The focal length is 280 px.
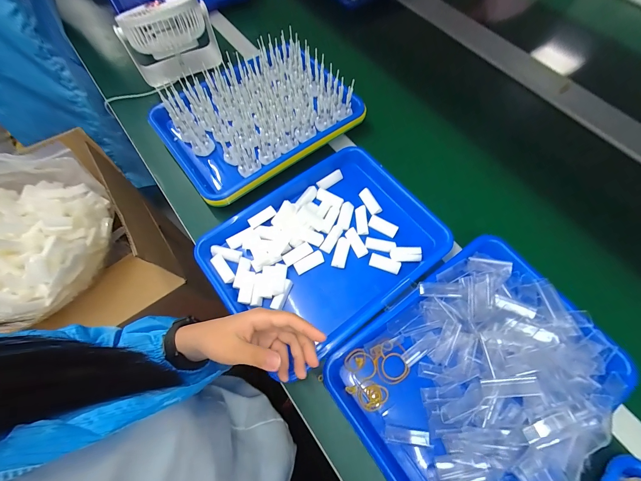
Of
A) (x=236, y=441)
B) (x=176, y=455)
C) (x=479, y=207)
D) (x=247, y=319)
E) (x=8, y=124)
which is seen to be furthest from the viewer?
(x=479, y=207)

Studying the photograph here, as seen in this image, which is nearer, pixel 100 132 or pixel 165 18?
pixel 165 18

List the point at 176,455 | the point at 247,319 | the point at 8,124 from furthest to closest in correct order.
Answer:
the point at 8,124 → the point at 247,319 → the point at 176,455

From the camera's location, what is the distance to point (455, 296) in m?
0.38

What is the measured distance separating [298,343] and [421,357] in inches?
6.89

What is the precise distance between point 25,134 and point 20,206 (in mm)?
398

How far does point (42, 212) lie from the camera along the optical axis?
1.870 ft

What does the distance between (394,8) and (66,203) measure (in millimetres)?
949

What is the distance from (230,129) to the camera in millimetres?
509

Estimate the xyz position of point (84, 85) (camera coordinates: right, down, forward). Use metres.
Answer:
(-0.614, -0.403, 0.736)

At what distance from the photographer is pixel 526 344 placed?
0.35 m

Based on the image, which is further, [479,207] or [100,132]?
[479,207]

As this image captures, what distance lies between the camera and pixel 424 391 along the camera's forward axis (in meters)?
0.37

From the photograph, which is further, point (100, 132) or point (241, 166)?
point (100, 132)

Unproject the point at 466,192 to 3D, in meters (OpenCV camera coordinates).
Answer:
(0.546, -0.180, 1.058)

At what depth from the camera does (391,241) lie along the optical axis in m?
0.45

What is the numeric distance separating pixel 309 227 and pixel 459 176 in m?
0.82

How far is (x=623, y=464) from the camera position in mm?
319

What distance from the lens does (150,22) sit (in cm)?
48.7

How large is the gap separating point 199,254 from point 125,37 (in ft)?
1.49

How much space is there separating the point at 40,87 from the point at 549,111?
4.447 ft

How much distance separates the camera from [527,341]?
1.147ft

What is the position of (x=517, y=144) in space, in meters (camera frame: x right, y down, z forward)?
(0.631, -0.307, 0.907)
